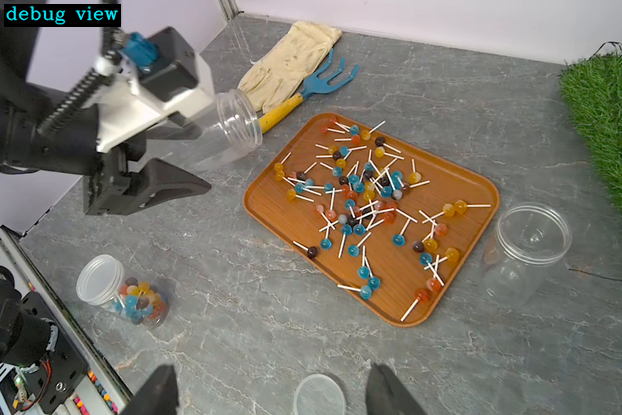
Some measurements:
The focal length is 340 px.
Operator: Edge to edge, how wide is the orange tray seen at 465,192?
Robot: about 12.1 inches
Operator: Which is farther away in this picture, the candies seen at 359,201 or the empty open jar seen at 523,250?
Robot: the candies
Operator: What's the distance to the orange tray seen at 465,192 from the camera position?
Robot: about 17.9 inches
